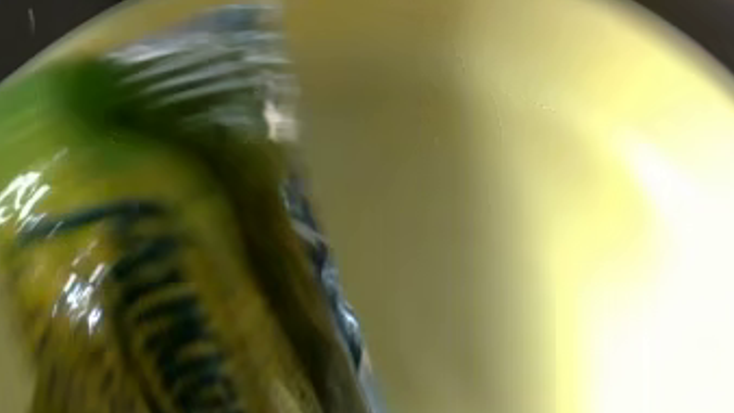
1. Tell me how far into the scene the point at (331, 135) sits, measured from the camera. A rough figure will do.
approximately 0.12 m
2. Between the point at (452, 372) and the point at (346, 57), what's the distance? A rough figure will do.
approximately 0.06 m
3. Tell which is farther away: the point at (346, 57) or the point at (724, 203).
the point at (724, 203)
